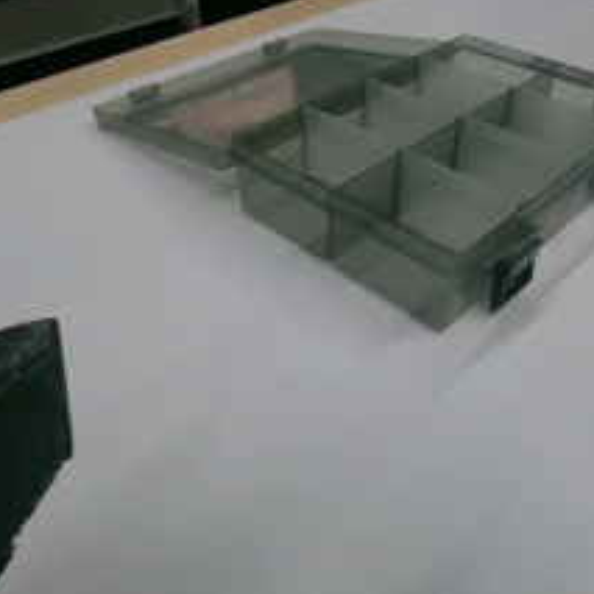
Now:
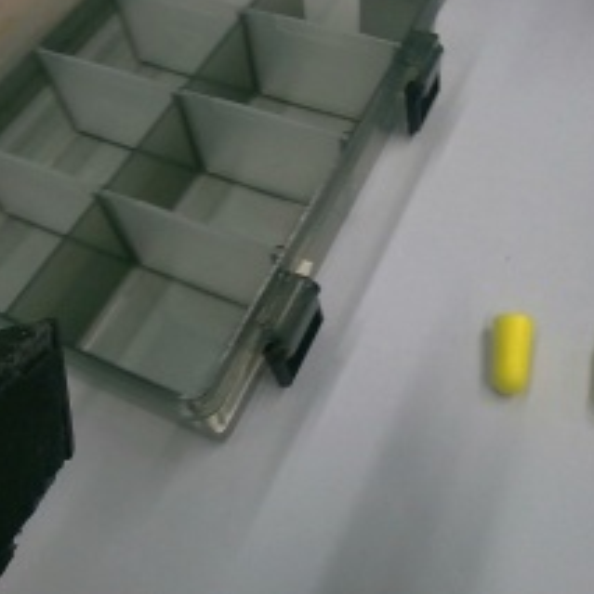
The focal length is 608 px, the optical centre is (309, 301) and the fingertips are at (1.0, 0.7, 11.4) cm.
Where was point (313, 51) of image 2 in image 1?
[558, 120]
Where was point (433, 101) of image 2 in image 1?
out of view
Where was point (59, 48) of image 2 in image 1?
[382, 81]
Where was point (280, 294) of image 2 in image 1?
[517, 232]
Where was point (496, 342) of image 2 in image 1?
out of view
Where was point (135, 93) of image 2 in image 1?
[429, 112]
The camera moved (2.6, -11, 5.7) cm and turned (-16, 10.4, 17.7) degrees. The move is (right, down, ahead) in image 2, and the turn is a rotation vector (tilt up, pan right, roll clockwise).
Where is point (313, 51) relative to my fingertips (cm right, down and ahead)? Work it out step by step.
In image 1: (558, 120)
Lens distortion: small
With the camera's turn undone = (558, 120) rotated by (16, -10.4, -17.7) degrees = (365, -131)
Disparity in y = -131 - 51 = -182 px
Pixels from centre = -131 - 301 = -432 px
Depth = (focal length * move down - pixels from centre * move ahead) / disparity = (608 * (-11) - (-432) * 5.7) / (-182) = (-6688 - (-2462.4)) / (-182) = -4225.6 / (-182) = 23.2 cm
Right of the camera = (x - centre x) * depth / focal length = (313 - 309) * 23.2 / 608 = 0.2 cm
Down from the camera = (y - centre y) * depth / focal length = (51 - 301) * 23.2 / 608 = -9.5 cm
Offset = (right, down, depth) - fingertips = (0.2, -9.5, 23.2) - (1.0, 0.7, 11.4) = (-0.8, -10.2, 11.8) cm
Would closing now pinch that exact spot? no
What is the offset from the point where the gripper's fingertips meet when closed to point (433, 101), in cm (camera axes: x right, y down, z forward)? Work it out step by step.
In image 1: out of view, so can't triangulate
Depth ≈ 25.1 cm
Right of the camera = (x - centre x) * depth / focal length = (433 - 309) * 25.1 / 608 = 5.1 cm
Down from the camera = (y - centre y) * depth / focal length = (101 - 301) * 25.1 / 608 = -8.3 cm
Offset = (right, down, depth) - fingertips = (5.1, -8.3, 25.1) - (1.0, 0.7, 11.4) = (4.1, -9.0, 13.7) cm
Would closing now pinch that exact spot? no
